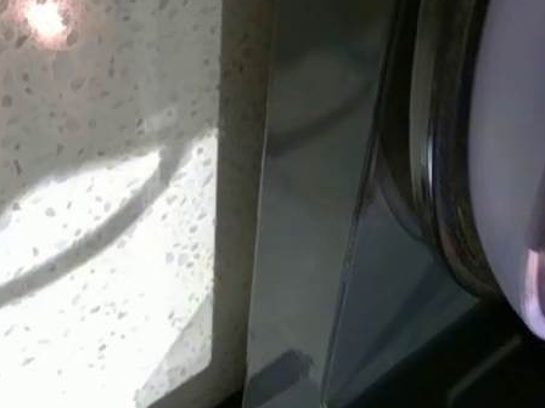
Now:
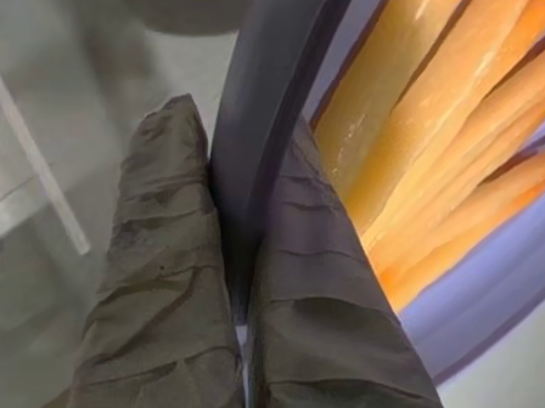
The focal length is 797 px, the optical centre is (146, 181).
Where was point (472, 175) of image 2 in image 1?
moved
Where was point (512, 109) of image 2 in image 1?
moved
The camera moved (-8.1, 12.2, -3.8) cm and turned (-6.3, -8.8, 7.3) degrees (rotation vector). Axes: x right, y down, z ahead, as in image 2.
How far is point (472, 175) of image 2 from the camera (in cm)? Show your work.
Match in image 1: it moved, so can't triangulate
Estimated depth: about 16.9 cm
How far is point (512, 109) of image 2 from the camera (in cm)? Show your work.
Match in image 1: it moved, so can't triangulate
Estimated depth: about 16.2 cm
